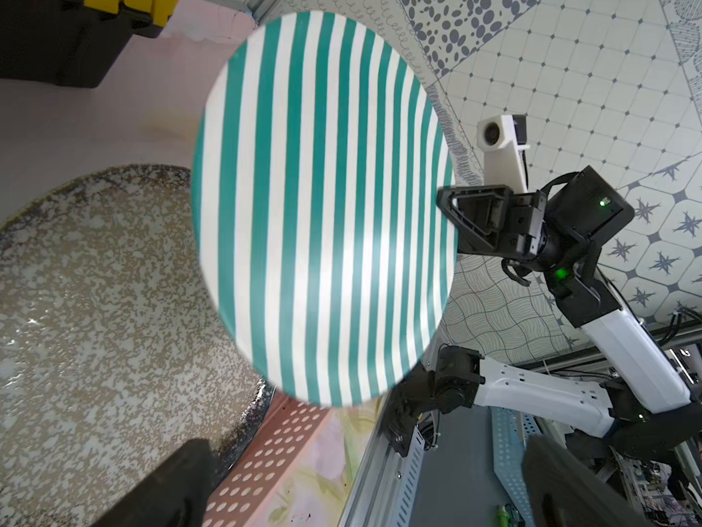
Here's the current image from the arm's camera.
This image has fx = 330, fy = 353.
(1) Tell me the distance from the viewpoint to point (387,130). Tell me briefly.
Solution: 0.230m, roughly.
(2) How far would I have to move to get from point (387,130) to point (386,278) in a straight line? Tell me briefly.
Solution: Looks like 0.096m.
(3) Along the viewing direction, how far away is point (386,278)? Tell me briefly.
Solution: 0.228m from the camera.
